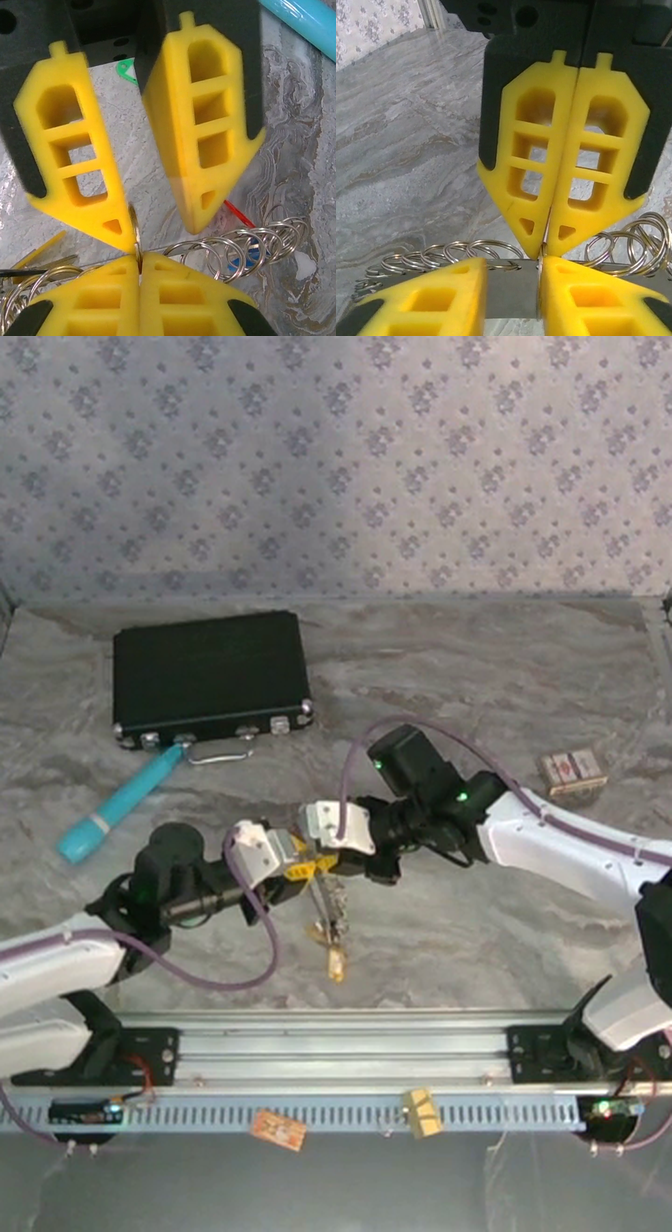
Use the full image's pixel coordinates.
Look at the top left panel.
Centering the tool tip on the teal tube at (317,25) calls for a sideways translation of 18.7 cm right.
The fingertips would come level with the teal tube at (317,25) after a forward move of 25.2 cm.
